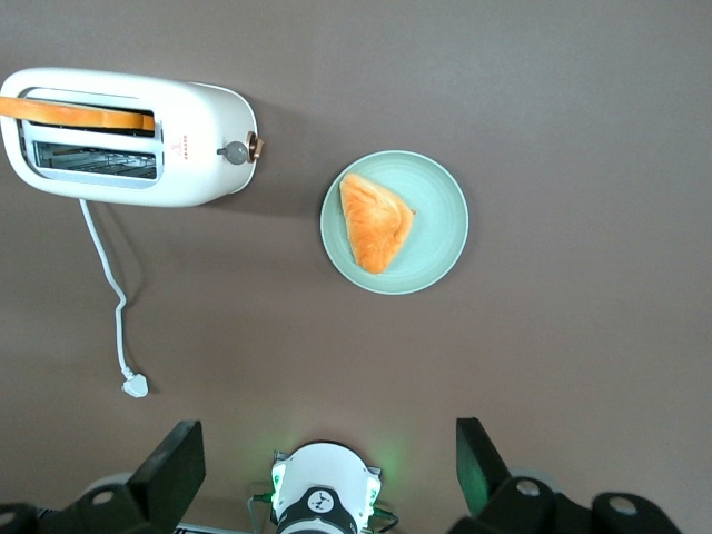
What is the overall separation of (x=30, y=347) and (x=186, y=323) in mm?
276

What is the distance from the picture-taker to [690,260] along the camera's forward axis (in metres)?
0.597

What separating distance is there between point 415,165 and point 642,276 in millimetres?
364

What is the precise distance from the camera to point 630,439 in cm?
69.3

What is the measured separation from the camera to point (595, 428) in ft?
2.261

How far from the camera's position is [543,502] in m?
0.089

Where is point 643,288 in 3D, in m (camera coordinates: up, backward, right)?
(-0.030, -0.613, 0.409)

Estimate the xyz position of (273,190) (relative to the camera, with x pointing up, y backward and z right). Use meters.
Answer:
(0.108, -0.599, -0.122)

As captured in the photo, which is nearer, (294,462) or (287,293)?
(287,293)

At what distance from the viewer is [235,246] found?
2.058 ft

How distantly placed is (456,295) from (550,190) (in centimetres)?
19.3

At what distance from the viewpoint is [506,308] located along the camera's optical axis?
0.634m

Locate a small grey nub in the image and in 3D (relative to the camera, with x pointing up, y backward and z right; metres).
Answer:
[235, 152], at (0.121, -0.448, -0.131)

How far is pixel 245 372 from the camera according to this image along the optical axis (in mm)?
692

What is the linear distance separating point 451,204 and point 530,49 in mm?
211

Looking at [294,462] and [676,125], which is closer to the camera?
[676,125]

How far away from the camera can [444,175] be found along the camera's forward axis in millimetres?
566
